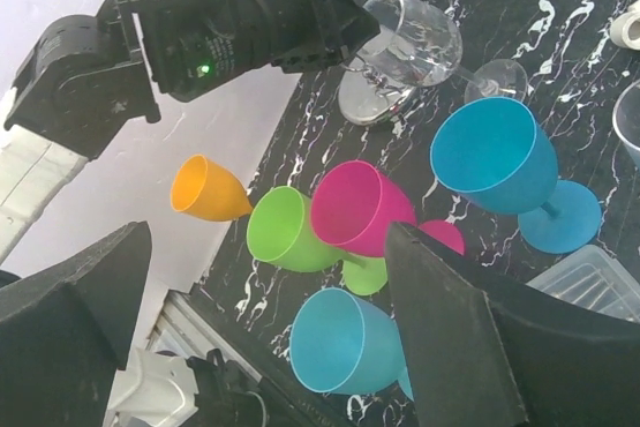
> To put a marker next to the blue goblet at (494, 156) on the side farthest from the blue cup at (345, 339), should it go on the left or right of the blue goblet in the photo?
Right.
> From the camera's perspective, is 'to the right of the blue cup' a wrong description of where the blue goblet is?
No.
